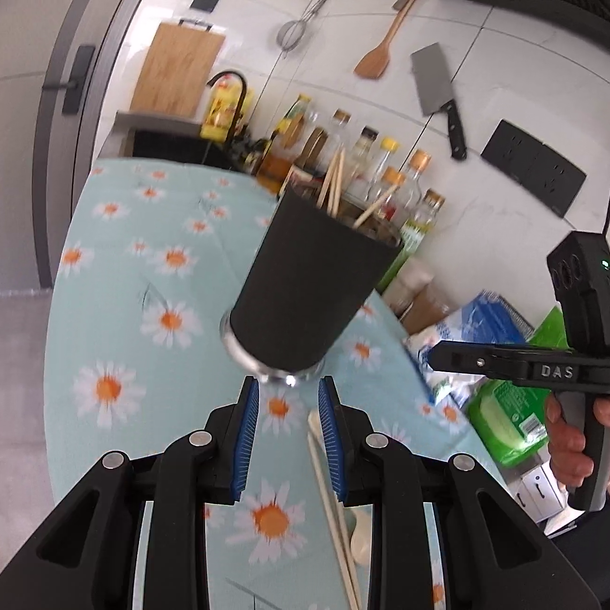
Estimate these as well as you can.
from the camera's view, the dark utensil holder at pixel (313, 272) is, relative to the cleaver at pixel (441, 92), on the left.
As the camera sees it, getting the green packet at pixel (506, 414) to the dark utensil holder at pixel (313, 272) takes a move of 28 cm to the left, 17 cm up and 10 cm back.
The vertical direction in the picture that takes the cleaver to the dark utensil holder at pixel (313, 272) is down.
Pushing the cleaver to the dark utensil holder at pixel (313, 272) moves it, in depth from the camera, closer
